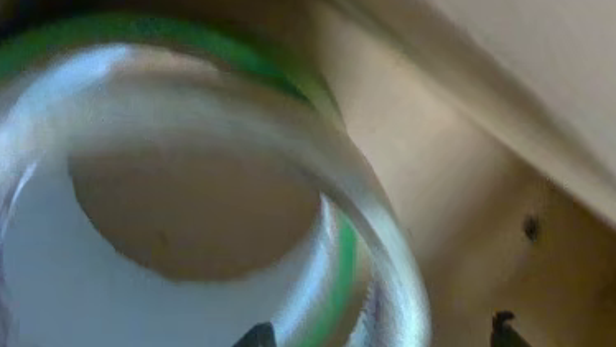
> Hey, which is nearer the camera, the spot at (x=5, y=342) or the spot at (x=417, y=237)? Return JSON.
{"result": "spot at (x=5, y=342)"}
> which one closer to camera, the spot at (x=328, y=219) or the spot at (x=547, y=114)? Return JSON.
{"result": "spot at (x=547, y=114)"}
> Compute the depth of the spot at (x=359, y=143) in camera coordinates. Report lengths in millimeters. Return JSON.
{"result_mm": 166}
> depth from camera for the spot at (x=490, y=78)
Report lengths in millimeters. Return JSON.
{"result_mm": 70}
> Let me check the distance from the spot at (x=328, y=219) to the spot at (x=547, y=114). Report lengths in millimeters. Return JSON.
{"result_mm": 106}
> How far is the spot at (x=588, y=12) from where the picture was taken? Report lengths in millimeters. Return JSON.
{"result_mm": 79}
